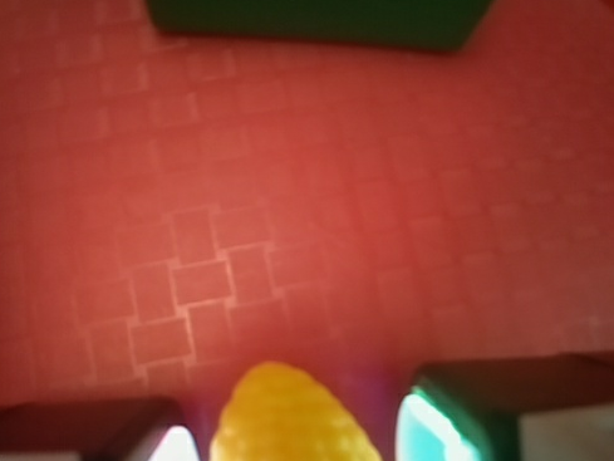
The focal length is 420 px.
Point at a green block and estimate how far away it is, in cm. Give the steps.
Location: (318, 3)
Edges: (148, 11), (486, 11)
Size in pixels = 486 - 148 = 338 px
True size: about 6.1 cm
Depth = focal length * true size / size in pixels = 420 * 6.1 / 338 = 7.6 cm
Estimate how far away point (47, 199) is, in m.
0.072
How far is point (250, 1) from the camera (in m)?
0.070
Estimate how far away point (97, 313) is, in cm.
7.0
